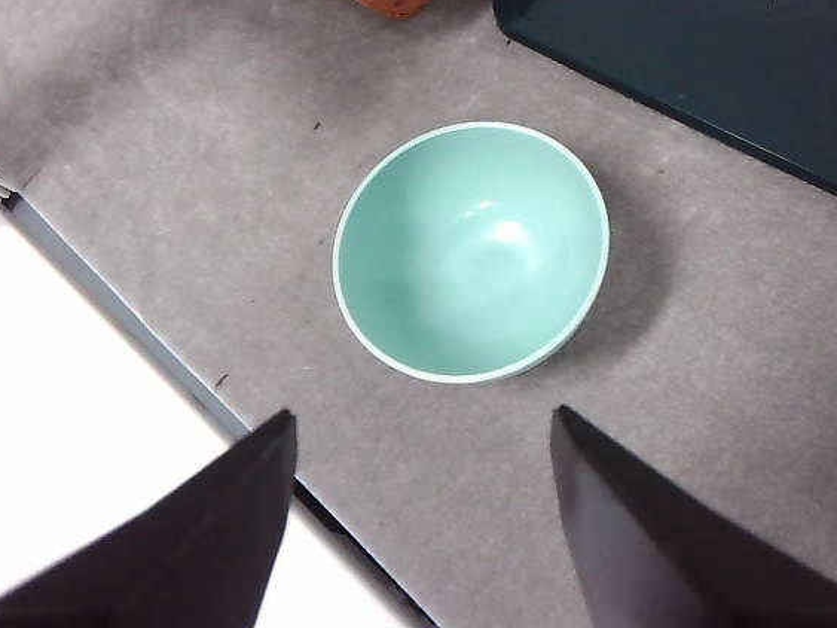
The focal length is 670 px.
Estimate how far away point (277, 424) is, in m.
0.114
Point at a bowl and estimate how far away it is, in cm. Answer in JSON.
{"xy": [472, 250], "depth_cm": 33.7}
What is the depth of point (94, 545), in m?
0.080
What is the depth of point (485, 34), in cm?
39.0
